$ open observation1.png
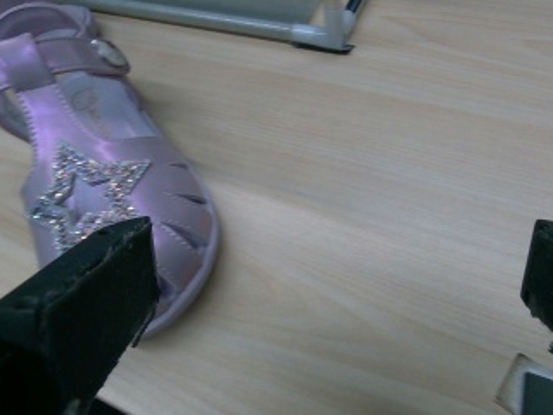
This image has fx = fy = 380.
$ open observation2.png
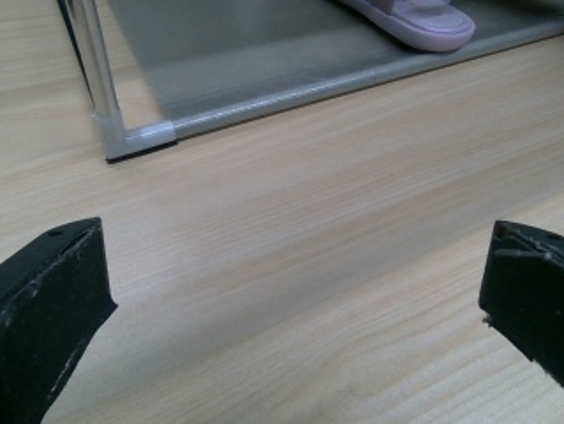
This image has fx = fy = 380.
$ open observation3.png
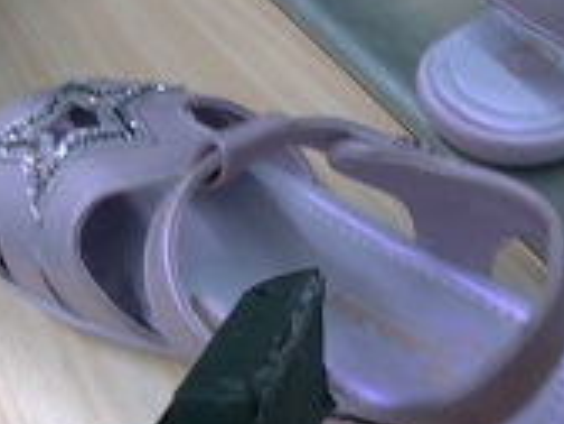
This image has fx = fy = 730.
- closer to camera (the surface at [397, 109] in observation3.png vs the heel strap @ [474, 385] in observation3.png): the heel strap @ [474, 385] in observation3.png
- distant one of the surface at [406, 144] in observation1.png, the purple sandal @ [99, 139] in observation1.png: the surface at [406, 144] in observation1.png
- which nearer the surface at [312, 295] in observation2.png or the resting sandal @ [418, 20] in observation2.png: the surface at [312, 295] in observation2.png
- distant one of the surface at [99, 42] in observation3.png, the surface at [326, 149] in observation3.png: the surface at [99, 42] in observation3.png
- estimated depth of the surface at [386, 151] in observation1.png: 18.8 cm
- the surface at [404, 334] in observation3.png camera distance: 16.6 cm
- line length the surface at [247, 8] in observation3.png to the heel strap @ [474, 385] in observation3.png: 20.2 cm
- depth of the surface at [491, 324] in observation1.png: 13.9 cm
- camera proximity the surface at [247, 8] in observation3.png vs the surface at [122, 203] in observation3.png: the surface at [122, 203] in observation3.png
